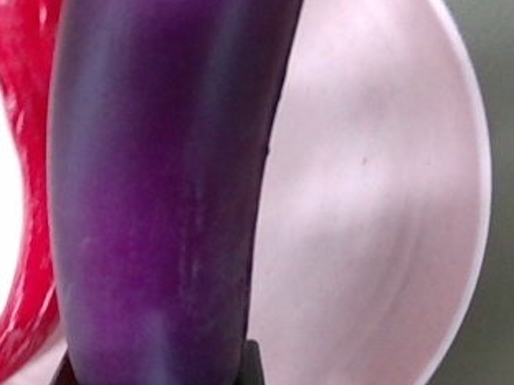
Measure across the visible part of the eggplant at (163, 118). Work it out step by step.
Real size ≈ 3.2 cm
Endpoints: (52, 100), (270, 137)
Size in the image = √((270 − 52)² + (137 − 100)²) = 221 px
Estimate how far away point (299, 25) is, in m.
0.177
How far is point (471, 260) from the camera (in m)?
0.166
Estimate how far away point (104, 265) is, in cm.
9.6
